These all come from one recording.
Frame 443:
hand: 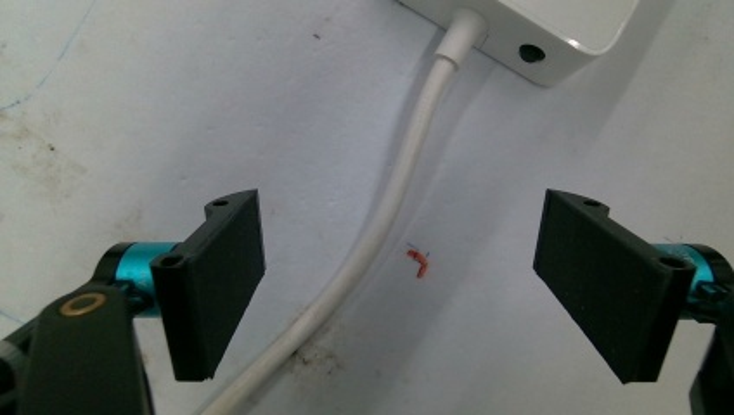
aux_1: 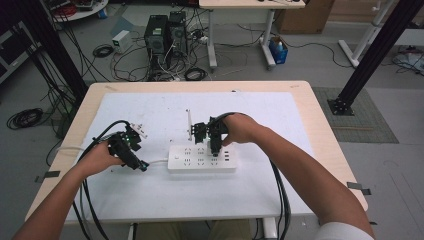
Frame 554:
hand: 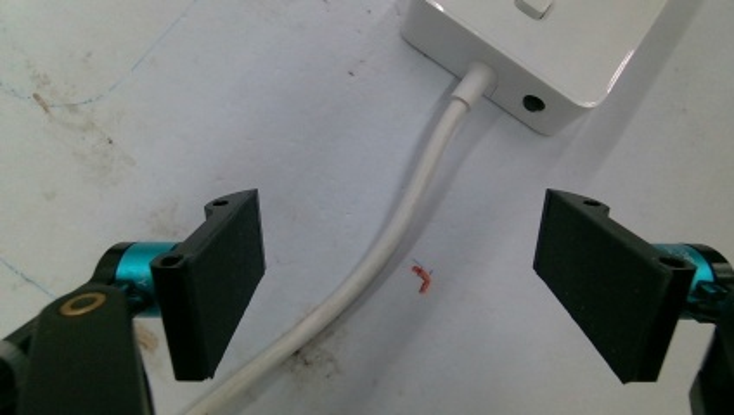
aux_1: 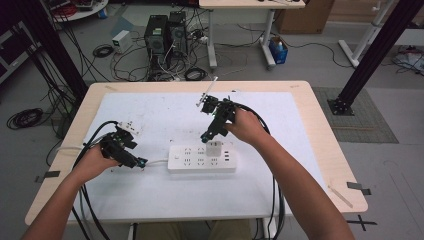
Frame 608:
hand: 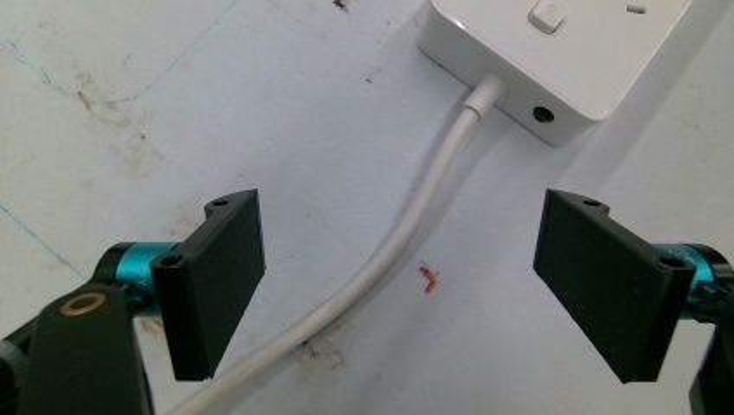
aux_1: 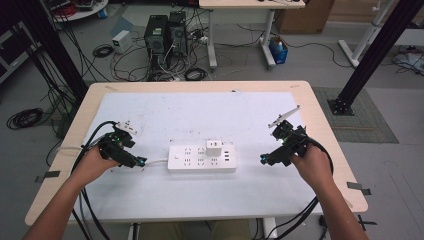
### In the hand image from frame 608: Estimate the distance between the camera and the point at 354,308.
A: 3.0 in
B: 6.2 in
B

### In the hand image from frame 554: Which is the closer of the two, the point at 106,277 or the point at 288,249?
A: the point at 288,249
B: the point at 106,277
B

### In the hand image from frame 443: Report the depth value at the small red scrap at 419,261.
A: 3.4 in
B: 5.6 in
B

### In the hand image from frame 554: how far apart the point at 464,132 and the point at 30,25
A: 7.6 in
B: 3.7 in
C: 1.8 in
A

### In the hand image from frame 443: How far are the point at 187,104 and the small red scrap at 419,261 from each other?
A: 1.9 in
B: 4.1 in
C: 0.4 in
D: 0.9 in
B

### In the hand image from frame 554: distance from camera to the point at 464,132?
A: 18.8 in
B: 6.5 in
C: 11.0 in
B

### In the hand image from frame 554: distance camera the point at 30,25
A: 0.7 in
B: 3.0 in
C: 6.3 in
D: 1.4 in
C

